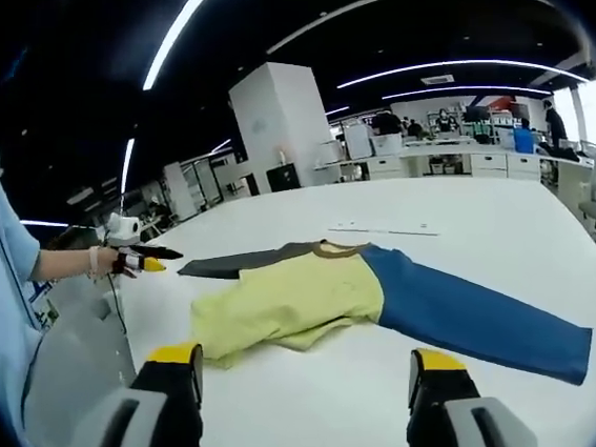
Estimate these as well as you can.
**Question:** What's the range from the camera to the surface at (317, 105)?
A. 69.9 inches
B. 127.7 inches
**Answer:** B.

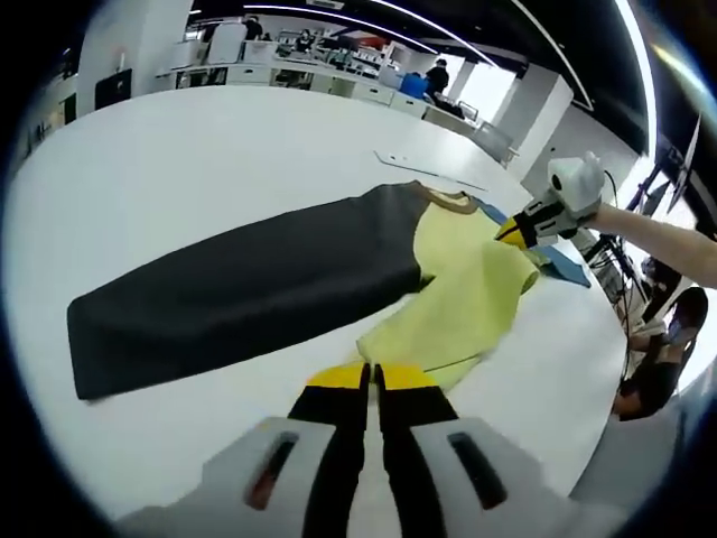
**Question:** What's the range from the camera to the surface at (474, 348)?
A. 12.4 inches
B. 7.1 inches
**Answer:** B.

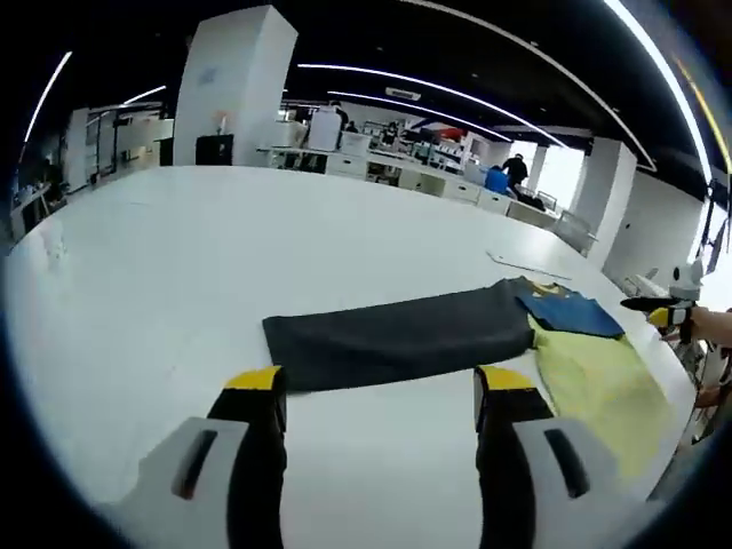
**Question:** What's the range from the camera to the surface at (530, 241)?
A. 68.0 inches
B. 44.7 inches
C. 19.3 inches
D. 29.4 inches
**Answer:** D.

